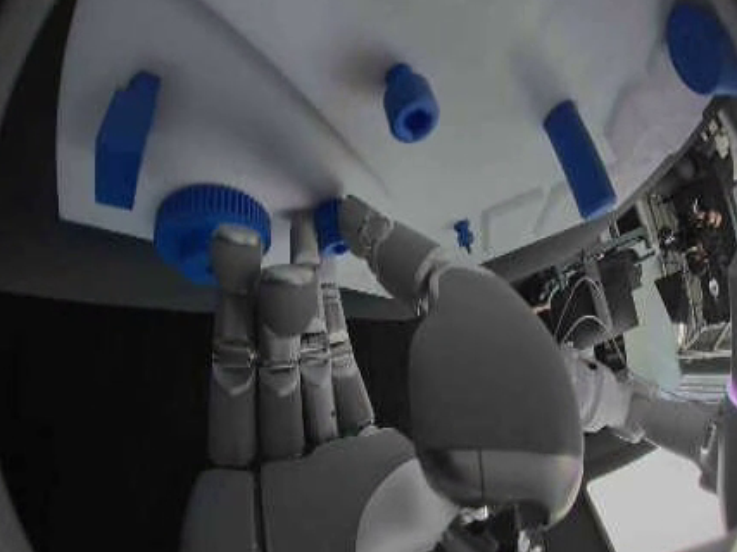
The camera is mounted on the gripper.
Please estimate the real-world length of the blue nut, taking its longest visible dimension. A rough figure will do. Say it as you would aloud.
two centimetres
Find the depth of the blue toothed disc. A rough figure will do. Say it as you would aloud.
eight centimetres
What distance is the board from the camera at? A rough figure will do. Say it as you would aloud.
four centimetres
